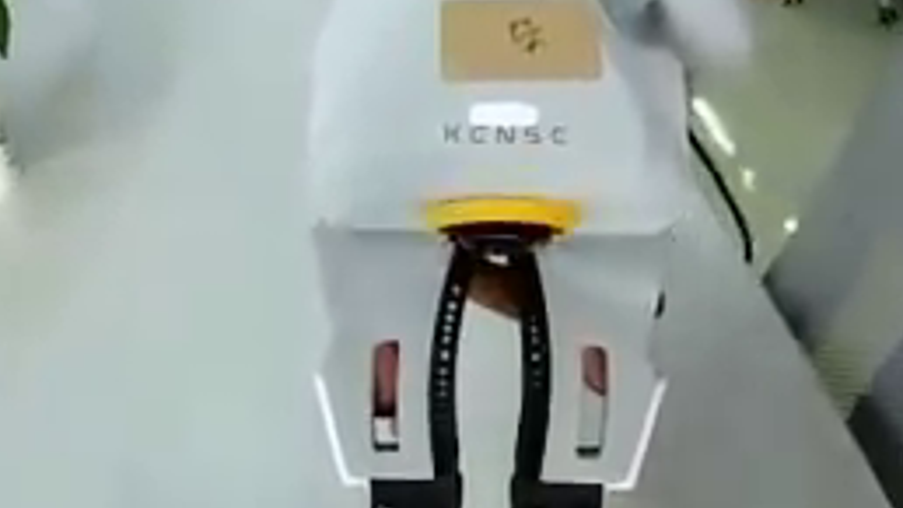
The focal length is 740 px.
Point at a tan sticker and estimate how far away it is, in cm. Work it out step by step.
Position in the image: (512, 36)
Edge pixels: (442, 38), (600, 38)
Span in pixels = 600 - 442 = 158 px
True span ≈ 2.5 cm
Distance = focal length × true span / span in pixels = 740 × 2.5 / 158 = 11.7 cm
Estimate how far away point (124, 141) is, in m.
0.552
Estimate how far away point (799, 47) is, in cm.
200.3
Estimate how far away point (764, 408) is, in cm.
31.6
